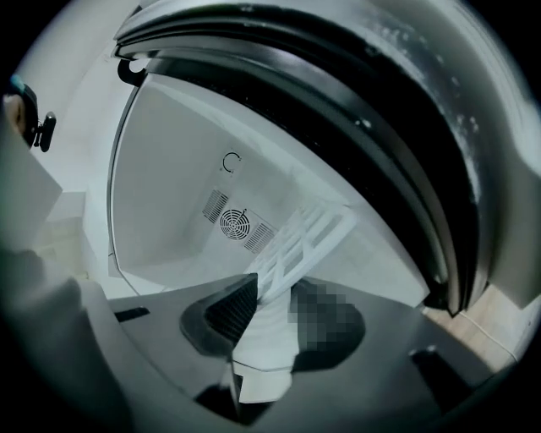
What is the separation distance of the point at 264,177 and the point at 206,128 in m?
0.15

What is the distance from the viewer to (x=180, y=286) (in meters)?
0.25

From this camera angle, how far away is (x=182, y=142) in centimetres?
16.2

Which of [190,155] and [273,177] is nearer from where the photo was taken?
[190,155]

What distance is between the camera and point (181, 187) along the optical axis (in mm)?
227

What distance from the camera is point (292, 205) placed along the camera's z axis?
0.28 metres

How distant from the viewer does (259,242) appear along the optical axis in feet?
1.03

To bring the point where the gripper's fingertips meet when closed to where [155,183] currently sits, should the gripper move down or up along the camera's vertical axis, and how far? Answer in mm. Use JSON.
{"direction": "up", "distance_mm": 103}

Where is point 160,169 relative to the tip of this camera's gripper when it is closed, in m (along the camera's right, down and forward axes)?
(-0.168, -0.124, 0.051)

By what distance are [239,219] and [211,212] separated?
7.8 cm

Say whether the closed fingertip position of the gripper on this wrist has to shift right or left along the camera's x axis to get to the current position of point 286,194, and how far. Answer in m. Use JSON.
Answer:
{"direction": "right", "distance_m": 0.041}

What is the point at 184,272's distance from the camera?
0.28m

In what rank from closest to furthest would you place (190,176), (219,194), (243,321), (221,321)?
(221,321) → (243,321) → (190,176) → (219,194)

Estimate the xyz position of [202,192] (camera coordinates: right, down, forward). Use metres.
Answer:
(-0.171, -0.055, 0.295)

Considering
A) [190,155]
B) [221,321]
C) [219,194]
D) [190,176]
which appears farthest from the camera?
[219,194]

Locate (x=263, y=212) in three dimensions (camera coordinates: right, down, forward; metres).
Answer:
(-0.017, -0.004, 0.292)

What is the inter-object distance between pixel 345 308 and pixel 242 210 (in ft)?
0.89

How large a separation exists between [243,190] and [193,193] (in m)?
0.12

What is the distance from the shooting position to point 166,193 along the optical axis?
200mm

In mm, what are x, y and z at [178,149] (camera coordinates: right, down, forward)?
(-148, -105, 166)

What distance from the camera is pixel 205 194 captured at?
0.974ft

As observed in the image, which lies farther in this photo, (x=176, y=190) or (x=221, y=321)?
(x=176, y=190)

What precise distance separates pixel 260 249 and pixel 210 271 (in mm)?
168

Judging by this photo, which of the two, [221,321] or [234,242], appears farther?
[234,242]

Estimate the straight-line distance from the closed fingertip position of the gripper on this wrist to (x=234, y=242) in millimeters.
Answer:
236

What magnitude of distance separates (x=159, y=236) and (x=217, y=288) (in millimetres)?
285

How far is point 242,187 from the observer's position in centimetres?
28.2
